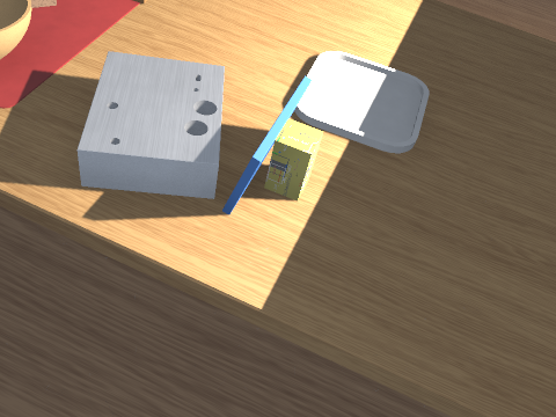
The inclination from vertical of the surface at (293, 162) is 0°.
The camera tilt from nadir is 43°.
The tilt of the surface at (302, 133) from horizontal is 0°.
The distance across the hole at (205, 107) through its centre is 2.5cm.
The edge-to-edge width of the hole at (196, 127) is 2.5cm.
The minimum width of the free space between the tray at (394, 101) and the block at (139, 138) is 9.3cm.
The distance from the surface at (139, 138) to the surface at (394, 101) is 36.8cm.
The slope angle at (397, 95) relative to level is 0°.
